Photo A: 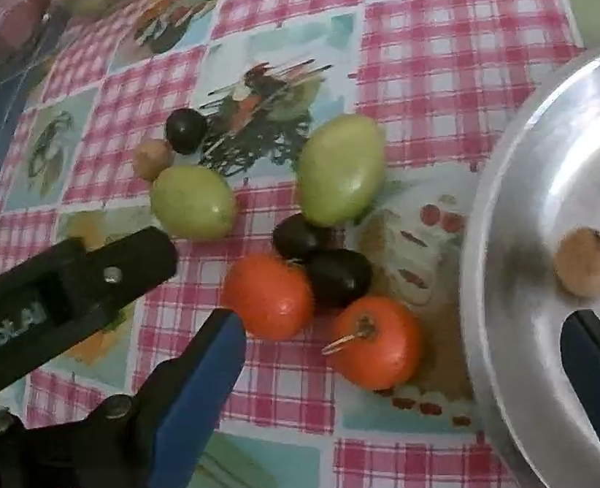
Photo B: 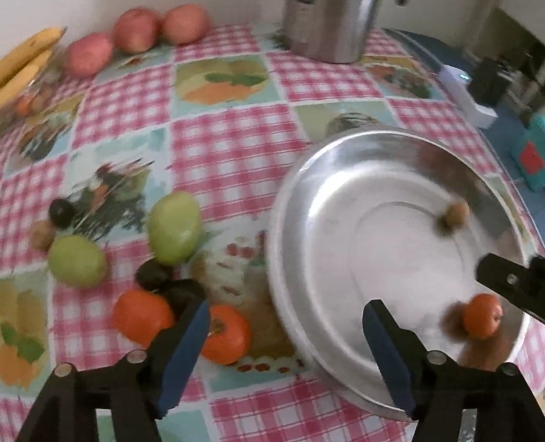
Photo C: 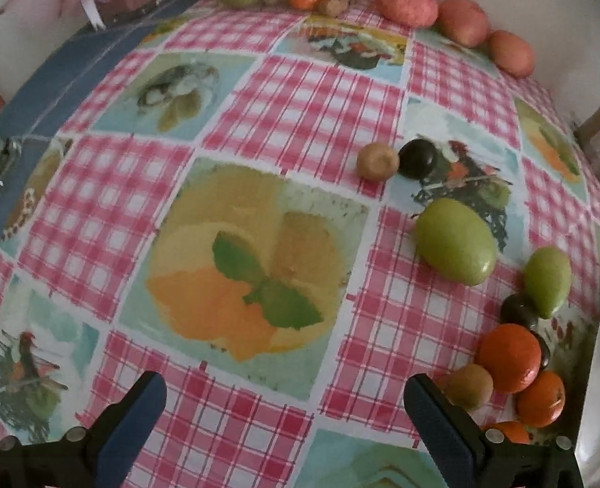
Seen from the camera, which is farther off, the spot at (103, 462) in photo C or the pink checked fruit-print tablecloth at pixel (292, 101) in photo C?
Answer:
the pink checked fruit-print tablecloth at pixel (292, 101) in photo C
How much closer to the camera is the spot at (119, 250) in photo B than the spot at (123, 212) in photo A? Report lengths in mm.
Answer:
99 mm
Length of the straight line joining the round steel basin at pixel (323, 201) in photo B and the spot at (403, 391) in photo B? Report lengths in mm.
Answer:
166 mm
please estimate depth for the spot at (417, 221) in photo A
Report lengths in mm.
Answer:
199 mm
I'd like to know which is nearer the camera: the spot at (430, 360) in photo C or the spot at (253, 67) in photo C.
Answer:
the spot at (430, 360) in photo C
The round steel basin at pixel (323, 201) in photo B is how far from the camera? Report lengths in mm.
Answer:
216 mm
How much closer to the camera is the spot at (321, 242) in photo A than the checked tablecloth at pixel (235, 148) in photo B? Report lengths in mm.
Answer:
43 mm
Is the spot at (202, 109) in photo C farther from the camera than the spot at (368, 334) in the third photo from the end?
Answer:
yes
